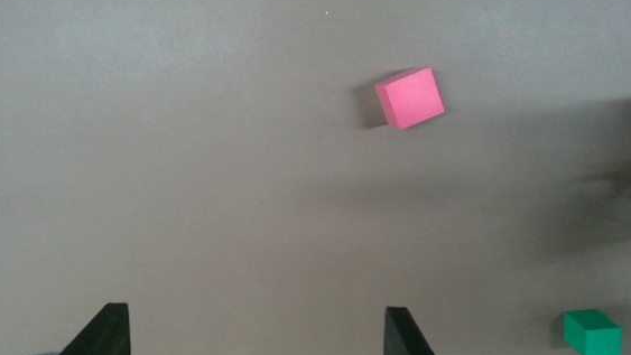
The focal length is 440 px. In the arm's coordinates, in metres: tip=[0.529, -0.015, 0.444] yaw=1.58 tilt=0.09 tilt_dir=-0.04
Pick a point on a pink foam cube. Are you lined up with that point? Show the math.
Pink foam cube: at (409, 95)
Going straight down, the gripper lands at: (278, 155)
Gap right in the picture ≈ 0.163 m
Gap up in the picture ≈ 0.082 m
Picture right, in the arm's axes = (cos(yaw), sin(yaw)) = (cos(1.58), sin(1.58)) = (-0.009, 1.000)
Picture up, in the arm's axes = (-sin(yaw), cos(yaw)) = (-1.000, -0.009)
Move = gap right * picture right + gap up * picture up = 0.163 * (-0.009, 1.000) + 0.082 * (-1.000, -0.009) = (-0.083, 0.162) m
Target = tip + move = (0.529, -0.015) + (-0.083, 0.162) = (0.446, 0.147) m
Distance to move = sqrt((-0.083)^2 + 0.162^2) = 0.182 m
Lined up (within 0.02 m)? 0.182 >= 0.02, so no
